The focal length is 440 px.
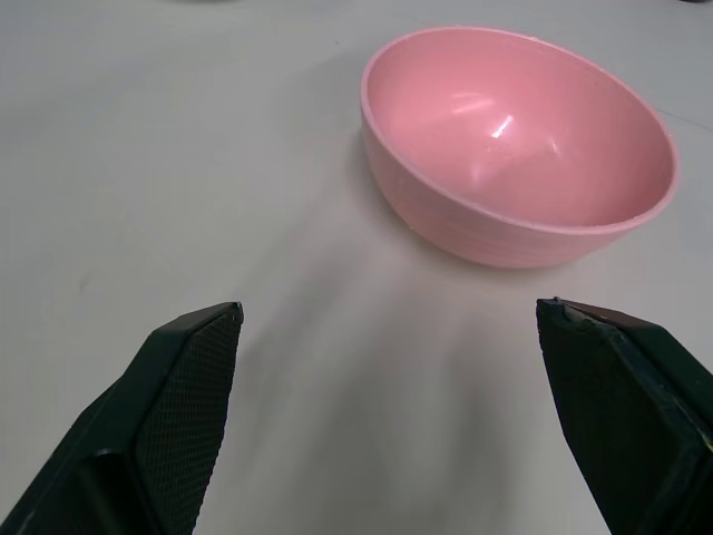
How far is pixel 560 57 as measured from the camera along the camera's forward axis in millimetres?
222

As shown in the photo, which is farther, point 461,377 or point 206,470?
point 461,377

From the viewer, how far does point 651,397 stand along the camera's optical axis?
6.2cm

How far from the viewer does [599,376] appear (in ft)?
0.241

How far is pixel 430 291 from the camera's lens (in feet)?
0.656

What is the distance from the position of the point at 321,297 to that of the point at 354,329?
0.021m

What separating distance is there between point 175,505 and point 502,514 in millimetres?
120

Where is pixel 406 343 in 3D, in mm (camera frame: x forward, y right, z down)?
(183, 23, 32)

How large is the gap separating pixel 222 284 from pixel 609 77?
210 mm

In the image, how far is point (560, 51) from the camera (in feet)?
0.726

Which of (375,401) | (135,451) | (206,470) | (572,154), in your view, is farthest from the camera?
(572,154)

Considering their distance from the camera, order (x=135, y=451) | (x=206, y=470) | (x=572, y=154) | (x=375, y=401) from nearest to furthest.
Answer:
(x=135, y=451)
(x=206, y=470)
(x=375, y=401)
(x=572, y=154)

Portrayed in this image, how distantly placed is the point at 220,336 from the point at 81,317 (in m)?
0.119

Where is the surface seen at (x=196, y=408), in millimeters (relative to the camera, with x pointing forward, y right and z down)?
(74, -26, 24)

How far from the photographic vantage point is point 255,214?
0.701 ft

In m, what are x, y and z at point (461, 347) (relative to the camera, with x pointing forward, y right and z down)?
(0.184, 0.046, 0.034)

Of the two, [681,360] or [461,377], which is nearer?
[681,360]

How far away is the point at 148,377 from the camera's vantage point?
0.218ft

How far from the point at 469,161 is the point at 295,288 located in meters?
0.120

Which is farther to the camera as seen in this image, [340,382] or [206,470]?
[340,382]

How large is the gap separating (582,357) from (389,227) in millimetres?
145

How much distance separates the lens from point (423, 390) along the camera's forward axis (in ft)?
0.563

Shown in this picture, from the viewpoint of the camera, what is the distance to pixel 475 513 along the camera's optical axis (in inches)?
5.76
